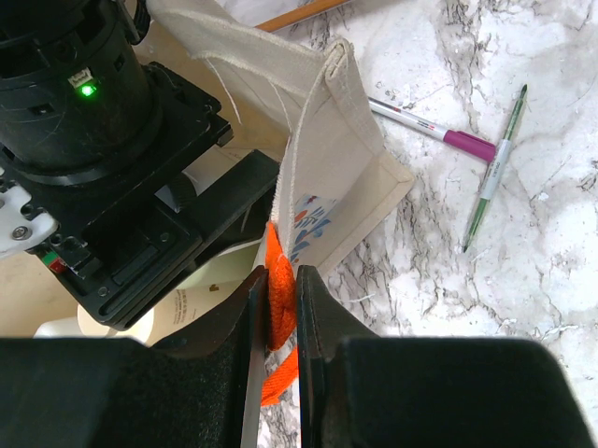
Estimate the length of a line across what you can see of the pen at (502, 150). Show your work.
Real span ≈ 13.2 cm
Endpoints: (463, 250), (525, 95)
Span in pixels = √((525 - 463)² + (250 - 95)²) = 167 px
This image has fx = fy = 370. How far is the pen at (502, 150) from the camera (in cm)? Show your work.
Distance from the camera = focal length · real span / span in pixels = 370 · 13.2 / 167 = 29.2 cm
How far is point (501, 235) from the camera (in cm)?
29.2
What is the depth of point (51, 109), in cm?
11.3
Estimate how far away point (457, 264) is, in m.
0.306
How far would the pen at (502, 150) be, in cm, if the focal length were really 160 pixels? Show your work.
Distance from the camera = focal length · real span / span in pixels = 160 · 13.2 / 167 = 12.6 cm
